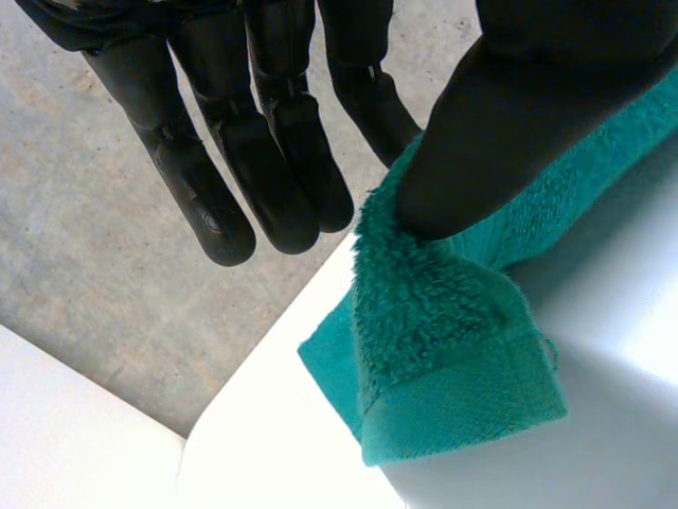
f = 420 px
Query: Is it more than 20 centimeters from the camera to the point at (94, 486)?
Result: yes
Query: Range to the point at (40, 93)?
Result: approx. 53.8 centimeters
Query: Which one is closer to the lens, the point at (270, 448) or the point at (374, 169), in this image?
Result: the point at (270, 448)
Query: farther from camera: the point at (159, 204) or the point at (97, 477)?
Result: the point at (159, 204)
